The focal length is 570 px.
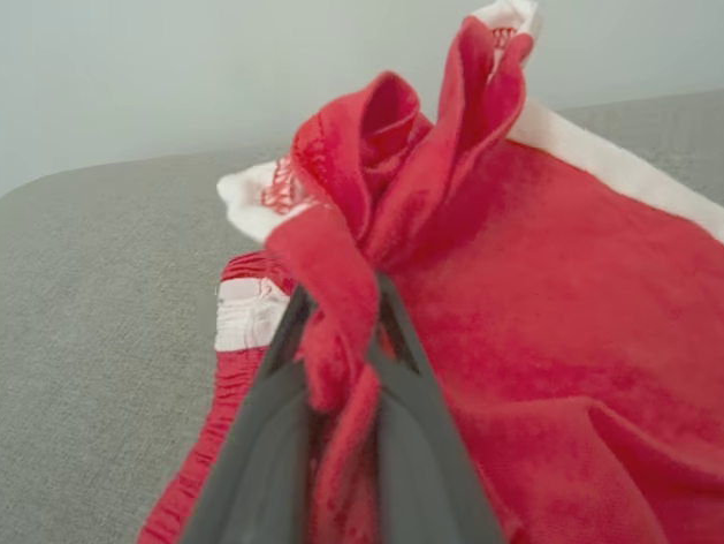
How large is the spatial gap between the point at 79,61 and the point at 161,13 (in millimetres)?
159

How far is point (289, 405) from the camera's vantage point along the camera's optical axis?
0.254ft

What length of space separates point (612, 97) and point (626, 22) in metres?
0.063

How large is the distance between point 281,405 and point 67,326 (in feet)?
0.964

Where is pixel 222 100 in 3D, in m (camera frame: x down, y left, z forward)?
(-0.195, 0.160, 0.637)

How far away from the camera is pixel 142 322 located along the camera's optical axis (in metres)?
0.296

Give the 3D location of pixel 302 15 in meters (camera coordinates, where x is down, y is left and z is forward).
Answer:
(-0.242, 0.058, 0.529)

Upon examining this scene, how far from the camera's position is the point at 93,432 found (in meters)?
0.251

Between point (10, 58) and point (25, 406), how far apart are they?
613mm

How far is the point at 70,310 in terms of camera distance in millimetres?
336

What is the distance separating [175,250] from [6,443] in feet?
0.440

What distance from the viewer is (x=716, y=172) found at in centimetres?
22.8

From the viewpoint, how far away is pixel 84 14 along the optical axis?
24.38 inches

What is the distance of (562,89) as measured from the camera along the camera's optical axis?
49.0 centimetres

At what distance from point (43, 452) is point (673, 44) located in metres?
0.502

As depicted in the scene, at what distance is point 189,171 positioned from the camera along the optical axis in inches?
17.39

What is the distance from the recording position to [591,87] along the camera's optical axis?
0.480m

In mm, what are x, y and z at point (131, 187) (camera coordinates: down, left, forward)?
(-70, 191, 461)
